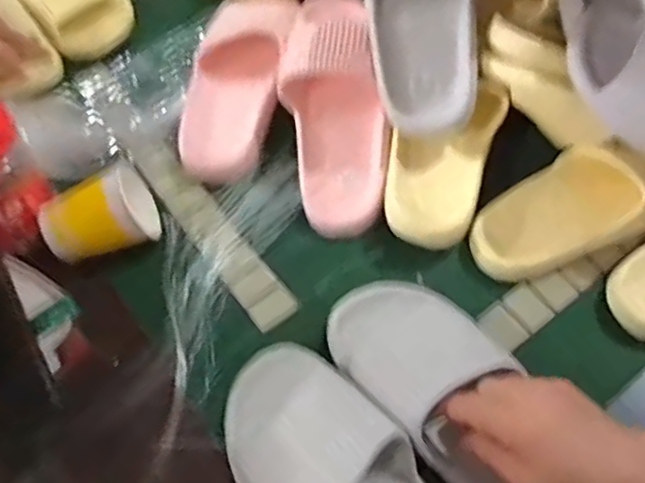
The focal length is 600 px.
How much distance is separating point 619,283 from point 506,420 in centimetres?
19.3

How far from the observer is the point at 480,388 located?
41.4 cm

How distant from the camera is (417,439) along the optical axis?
16.34 inches

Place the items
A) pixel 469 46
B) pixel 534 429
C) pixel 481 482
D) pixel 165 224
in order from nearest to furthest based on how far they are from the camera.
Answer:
pixel 534 429 → pixel 481 482 → pixel 469 46 → pixel 165 224

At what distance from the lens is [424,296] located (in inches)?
19.93

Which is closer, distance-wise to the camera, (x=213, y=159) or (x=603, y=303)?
(x=603, y=303)

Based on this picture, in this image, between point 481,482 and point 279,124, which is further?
point 279,124

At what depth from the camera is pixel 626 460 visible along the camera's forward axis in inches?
14.14

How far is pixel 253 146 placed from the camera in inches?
24.70

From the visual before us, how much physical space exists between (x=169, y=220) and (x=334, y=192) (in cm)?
16.9

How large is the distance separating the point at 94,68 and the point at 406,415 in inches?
21.40

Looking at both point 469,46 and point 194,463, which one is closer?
point 194,463

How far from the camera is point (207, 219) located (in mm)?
608

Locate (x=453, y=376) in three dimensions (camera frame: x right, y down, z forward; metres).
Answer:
(0.099, 0.101, 0.438)

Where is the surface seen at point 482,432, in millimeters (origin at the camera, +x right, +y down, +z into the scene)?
(109, 129, 393)

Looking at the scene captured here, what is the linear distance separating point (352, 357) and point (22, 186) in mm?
339

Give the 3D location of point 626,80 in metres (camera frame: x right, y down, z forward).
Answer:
(0.243, -0.128, 0.456)

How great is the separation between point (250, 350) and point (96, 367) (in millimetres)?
132

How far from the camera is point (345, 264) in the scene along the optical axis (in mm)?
563

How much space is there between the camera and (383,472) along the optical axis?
1.405 feet

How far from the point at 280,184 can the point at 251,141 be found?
5.4 cm

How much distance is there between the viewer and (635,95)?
458mm

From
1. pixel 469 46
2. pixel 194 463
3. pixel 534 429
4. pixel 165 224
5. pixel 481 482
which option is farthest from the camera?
pixel 165 224
